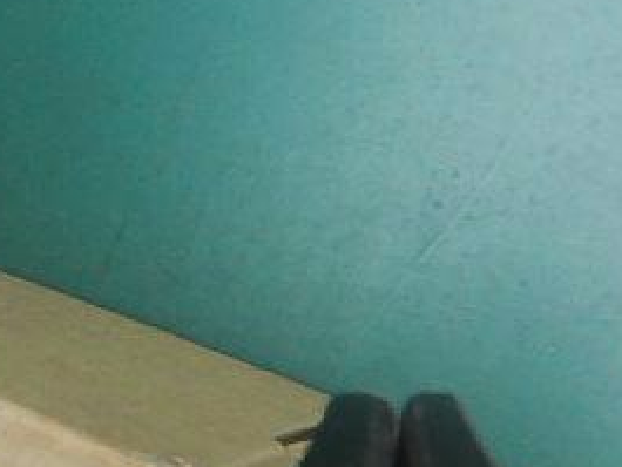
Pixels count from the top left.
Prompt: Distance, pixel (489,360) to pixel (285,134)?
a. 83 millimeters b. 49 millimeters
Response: a

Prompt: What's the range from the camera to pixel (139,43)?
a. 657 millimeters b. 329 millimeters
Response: b

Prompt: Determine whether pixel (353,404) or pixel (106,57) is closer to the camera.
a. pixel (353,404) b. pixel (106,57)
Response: a

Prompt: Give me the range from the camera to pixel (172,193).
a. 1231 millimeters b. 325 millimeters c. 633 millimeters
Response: b

